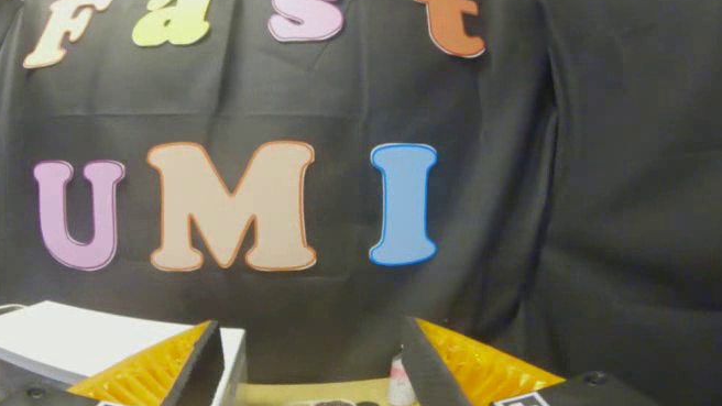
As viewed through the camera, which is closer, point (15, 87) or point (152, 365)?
point (152, 365)

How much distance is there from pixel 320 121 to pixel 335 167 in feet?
0.42

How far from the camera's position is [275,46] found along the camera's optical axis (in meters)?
0.78

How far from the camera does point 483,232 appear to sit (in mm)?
855

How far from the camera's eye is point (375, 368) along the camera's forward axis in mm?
810

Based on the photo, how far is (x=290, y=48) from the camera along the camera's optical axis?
78.3 cm

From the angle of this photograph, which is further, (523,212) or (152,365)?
(523,212)

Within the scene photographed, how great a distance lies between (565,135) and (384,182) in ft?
1.83

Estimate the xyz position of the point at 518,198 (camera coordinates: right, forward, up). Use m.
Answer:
(0.434, 0.903, 0.006)

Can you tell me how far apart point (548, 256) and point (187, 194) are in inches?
37.70

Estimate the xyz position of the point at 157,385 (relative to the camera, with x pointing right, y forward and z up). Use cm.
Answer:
(-5.9, 8.3, -6.7)

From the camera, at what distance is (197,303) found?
2.357 feet

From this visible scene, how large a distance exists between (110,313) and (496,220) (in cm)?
99.7

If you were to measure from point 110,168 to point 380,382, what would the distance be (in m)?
0.89

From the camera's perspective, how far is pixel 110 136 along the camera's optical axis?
0.68 metres

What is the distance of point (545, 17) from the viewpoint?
35.81 inches

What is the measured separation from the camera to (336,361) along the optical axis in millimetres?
788

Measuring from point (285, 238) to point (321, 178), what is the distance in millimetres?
171

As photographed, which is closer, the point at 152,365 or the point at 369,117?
the point at 152,365

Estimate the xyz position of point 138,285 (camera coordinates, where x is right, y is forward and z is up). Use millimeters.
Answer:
(-507, 687, -233)

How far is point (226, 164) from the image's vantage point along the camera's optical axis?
0.74 meters
